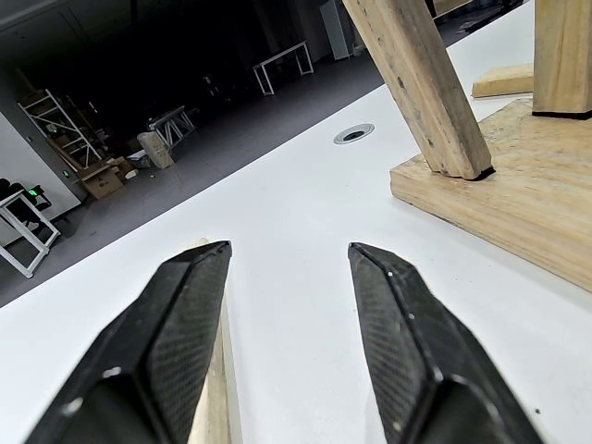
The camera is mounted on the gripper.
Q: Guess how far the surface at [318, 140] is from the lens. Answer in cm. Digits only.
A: 43.9
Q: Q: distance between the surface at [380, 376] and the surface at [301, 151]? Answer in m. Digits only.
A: 0.398
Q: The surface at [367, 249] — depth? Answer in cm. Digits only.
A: 9.0
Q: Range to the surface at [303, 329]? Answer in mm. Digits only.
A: 171
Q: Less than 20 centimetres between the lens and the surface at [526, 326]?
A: yes
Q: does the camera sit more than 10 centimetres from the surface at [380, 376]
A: no
